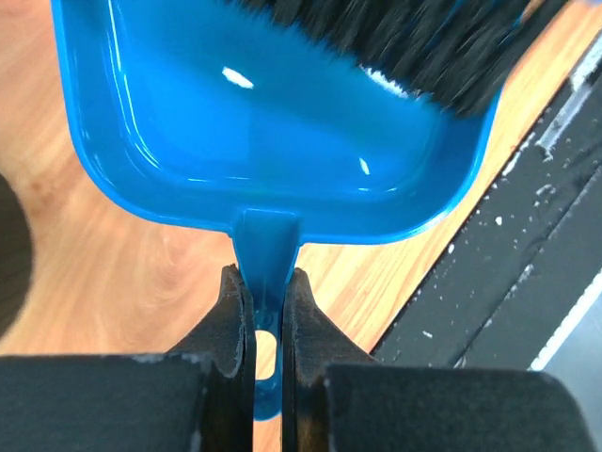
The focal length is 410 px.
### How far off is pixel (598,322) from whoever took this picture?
35.0 centimeters.

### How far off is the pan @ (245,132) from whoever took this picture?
13.0 centimeters.

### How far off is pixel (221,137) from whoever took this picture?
13.1 centimeters.

